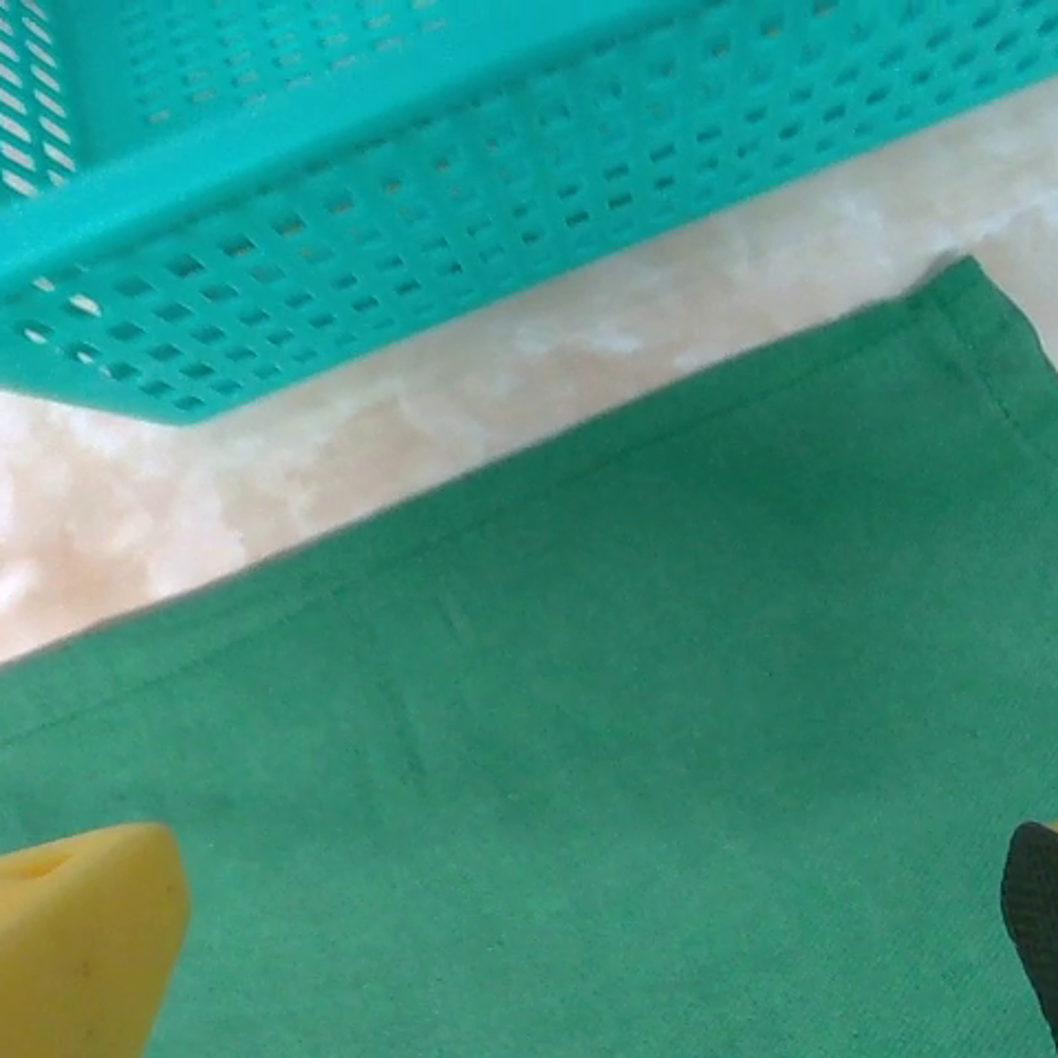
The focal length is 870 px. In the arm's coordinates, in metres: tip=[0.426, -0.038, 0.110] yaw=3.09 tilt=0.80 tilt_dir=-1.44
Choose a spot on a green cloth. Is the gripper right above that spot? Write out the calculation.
Green cloth: pixel (642, 743)
Where the gripper would land: (687, 852)
Error right in the image ≈ -0.009 m
Error up in the image ≈ 0.024 m
Image right, in the arm's axes = (cos(yaw), sin(yaw)) = (cos(3.09), sin(3.09)) = (-0.999, 0.052)
Image up, in the arm's axes = (-sin(yaw), cos(yaw)) = (-0.052, -0.999)
Move = error right × image right + error up × image up = -0.009 × (-0.999, 0.052) + 0.024 × (-0.052, -0.999) = (0.008, -0.024) m
Target = tip + move = (0.426, -0.038) + (0.008, -0.024) = (0.434, -0.062) m
Distance to move = √(0.008² + (-0.024)²) = 0.025 m
Lined up (within 0.02 m)? 0.025 ≥ 0.02, so no
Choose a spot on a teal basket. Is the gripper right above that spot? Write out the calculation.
Teal basket: pixel (173, 208)
Where the gripper would land: (687, 852)
Error right in the image ≈ -0.064 m
Error up in the image ≈ 0.091 m
Image right, in the arm's axes = (cos(yaw), sin(yaw)) = (cos(3.09), sin(3.09)) = (-0.999, 0.052)
Image up, in the arm's axes = (-sin(yaw), cos(yaw)) = (-0.052, -0.999)
Move = error right × image right + error up × image up = -0.064 × (-0.999, 0.052) + 0.091 × (-0.052, -0.999) = (0.059, -0.094) m
Target = tip + move = (0.426, -0.038) + (0.059, -0.094) = (0.485, -0.132) m
Distance to move = √(0.059² + (-0.094)²) = 0.111 m
Lined up (within 0.02 m)? 0.111 ≥ 0.02, so no
